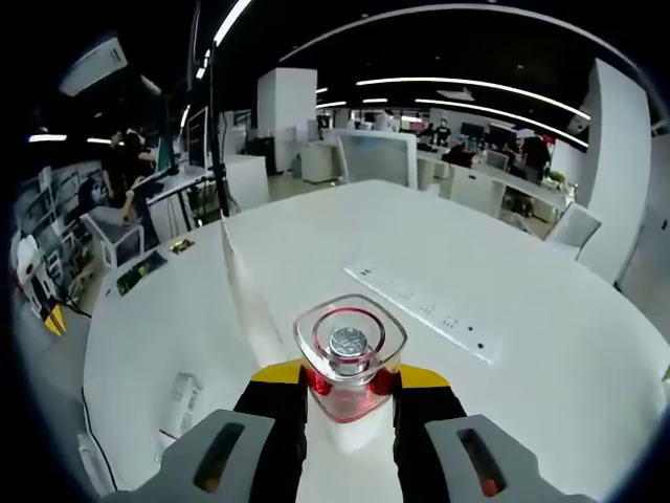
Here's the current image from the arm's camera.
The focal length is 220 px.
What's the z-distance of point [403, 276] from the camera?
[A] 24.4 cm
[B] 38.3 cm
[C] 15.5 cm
[B] 38.3 cm
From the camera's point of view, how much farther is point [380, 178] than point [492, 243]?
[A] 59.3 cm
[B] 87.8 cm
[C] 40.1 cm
[A] 59.3 cm
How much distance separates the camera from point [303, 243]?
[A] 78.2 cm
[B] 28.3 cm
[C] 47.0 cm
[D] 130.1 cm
[C] 47.0 cm
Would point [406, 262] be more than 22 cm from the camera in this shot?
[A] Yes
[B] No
[A] Yes
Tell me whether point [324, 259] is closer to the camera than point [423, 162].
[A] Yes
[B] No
[A] Yes
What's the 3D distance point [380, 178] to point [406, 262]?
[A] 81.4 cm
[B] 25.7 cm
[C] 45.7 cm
[A] 81.4 cm
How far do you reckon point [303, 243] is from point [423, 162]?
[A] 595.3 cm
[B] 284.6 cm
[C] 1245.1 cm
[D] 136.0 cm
[B] 284.6 cm
